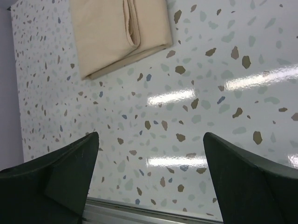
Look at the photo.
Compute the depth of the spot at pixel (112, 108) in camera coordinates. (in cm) 44.0 centimeters
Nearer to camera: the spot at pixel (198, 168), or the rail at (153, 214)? The spot at pixel (198, 168)
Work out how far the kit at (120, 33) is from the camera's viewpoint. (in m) 0.367 meters
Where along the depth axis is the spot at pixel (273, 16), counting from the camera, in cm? 26.5 centimeters
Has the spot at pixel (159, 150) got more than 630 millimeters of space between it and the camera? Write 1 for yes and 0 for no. 0
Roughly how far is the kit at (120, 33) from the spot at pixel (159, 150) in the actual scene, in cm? 25.1 centimeters
